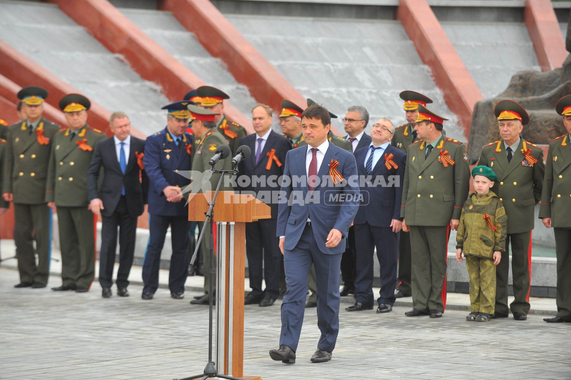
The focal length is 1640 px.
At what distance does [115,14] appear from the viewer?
40.9m

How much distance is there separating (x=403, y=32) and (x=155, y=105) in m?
11.9

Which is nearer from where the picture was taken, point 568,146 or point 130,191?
point 568,146

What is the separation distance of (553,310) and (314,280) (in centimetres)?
304

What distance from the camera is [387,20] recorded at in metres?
49.2

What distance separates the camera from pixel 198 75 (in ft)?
135

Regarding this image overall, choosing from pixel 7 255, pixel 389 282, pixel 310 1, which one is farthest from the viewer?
pixel 310 1

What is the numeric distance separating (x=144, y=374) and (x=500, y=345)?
11.6ft

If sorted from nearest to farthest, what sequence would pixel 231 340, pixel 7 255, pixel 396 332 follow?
pixel 231 340
pixel 396 332
pixel 7 255

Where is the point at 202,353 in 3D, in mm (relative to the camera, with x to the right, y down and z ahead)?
(-679, 1336, 13422)

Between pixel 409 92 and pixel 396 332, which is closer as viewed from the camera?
pixel 396 332

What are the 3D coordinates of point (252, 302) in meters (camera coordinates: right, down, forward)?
(-0.40, 1.34, 19.42)

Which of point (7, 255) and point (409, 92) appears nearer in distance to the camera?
point (409, 92)

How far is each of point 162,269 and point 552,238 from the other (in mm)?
5878

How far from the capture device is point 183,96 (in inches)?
1543

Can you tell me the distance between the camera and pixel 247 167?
1927 cm

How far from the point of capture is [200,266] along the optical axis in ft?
79.2

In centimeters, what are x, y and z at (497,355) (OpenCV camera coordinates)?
(169, 132, 1302)

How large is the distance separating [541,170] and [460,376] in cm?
596

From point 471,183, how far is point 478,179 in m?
9.33

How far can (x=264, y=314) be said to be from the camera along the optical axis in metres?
17.8

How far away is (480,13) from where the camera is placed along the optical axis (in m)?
50.9

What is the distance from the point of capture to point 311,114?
12.9 meters
